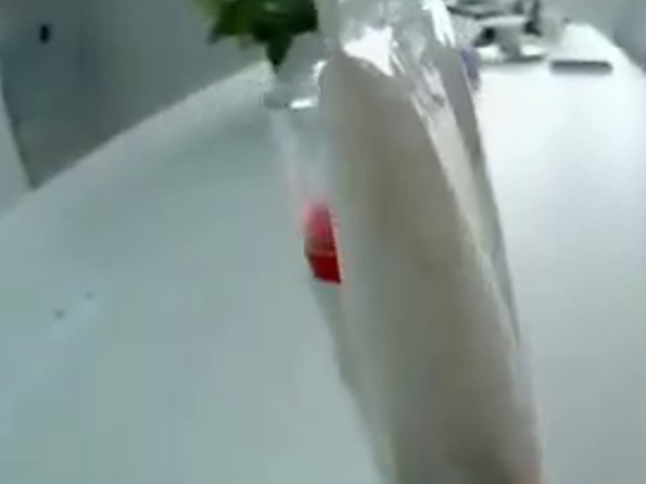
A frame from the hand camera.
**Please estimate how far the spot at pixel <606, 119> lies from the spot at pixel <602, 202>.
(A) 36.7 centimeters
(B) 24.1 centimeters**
B

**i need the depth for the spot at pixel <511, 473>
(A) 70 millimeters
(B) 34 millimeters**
A

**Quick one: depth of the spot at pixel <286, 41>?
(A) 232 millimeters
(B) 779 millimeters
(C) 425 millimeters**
B

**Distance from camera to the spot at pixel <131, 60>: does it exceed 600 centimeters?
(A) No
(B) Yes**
A

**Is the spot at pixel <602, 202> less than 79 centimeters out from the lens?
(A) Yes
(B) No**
A

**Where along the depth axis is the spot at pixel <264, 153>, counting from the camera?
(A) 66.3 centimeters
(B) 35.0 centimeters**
A

